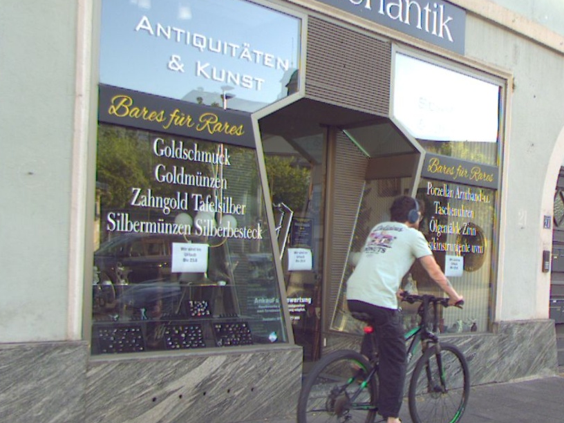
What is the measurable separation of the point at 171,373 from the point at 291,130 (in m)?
7.68

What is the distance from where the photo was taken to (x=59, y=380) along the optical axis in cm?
446

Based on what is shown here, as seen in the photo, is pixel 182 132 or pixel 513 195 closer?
pixel 182 132

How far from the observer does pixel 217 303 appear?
6.72 metres

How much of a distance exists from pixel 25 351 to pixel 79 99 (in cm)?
159

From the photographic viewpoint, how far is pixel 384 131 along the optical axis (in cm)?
1028

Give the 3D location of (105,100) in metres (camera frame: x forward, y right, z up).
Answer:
(4.80, -1.17, 0.70)

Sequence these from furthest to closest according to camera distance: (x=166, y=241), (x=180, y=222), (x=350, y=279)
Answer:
(x=166, y=241) → (x=180, y=222) → (x=350, y=279)

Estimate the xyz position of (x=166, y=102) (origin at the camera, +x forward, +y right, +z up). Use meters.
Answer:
(4.99, -0.79, 0.73)

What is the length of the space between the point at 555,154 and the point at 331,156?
3002 mm

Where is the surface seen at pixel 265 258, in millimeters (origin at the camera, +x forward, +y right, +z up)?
(7019, -155, -475)

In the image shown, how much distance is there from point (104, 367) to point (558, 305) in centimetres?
610

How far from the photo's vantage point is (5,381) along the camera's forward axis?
4.27 meters

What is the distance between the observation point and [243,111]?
5.43 meters

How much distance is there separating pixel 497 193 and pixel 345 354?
3798 mm

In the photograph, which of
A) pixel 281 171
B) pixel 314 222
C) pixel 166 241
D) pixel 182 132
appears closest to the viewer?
pixel 182 132

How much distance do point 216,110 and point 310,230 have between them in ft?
6.80

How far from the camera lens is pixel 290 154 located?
1205cm

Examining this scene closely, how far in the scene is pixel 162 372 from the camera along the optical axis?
489cm

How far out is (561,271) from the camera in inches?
344

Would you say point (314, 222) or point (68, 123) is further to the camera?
point (314, 222)

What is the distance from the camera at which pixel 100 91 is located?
481 cm

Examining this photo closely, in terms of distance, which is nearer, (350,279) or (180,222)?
(350,279)
